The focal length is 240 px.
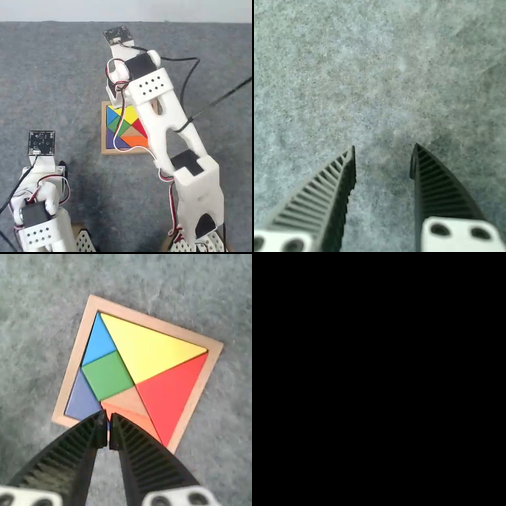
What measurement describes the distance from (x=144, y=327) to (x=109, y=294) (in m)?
0.043

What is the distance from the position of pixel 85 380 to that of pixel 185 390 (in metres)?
0.093

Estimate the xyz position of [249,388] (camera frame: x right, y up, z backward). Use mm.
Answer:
(113, -7, -222)

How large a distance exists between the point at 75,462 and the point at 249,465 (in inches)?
8.24

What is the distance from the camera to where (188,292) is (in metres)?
0.210

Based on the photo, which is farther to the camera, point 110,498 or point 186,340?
point 110,498

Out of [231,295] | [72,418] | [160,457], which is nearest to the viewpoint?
[160,457]

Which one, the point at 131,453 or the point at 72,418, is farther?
the point at 72,418

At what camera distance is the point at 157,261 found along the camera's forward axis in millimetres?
206

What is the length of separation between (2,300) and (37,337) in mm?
46

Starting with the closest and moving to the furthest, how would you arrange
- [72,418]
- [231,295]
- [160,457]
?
[160,457], [231,295], [72,418]

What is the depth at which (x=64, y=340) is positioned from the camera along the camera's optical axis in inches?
8.73

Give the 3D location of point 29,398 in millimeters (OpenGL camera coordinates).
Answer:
(-99, -19, -243)

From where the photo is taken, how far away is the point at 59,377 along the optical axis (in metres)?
0.235

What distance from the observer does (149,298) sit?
0.212 metres

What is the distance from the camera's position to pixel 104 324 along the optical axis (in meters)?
0.213

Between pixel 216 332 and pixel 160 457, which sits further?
pixel 216 332

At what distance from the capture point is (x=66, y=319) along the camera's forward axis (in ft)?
0.714

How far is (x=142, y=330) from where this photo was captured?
0.210m

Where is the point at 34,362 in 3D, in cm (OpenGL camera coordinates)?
(-9.1, 1.7, -23.4)

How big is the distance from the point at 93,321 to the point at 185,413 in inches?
4.67

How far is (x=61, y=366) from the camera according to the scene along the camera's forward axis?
23.1cm

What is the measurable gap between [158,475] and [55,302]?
0.601 ft
